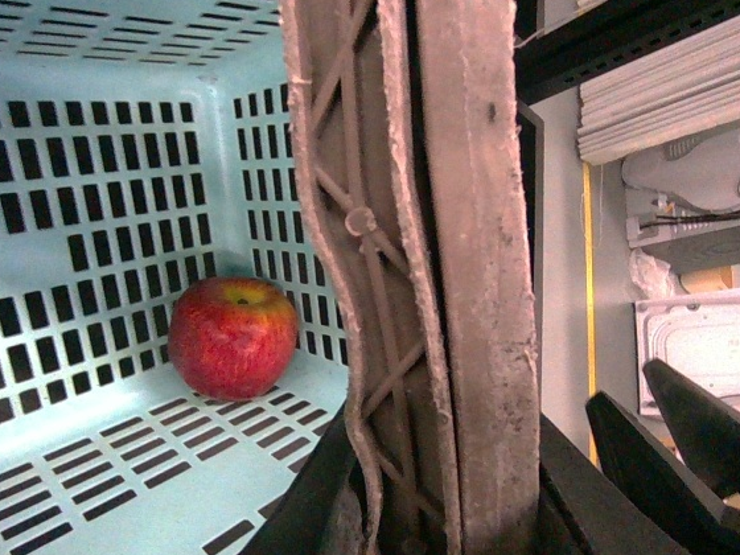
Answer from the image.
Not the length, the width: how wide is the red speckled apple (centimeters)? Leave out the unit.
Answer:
7.2
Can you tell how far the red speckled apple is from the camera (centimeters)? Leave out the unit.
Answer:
29.8
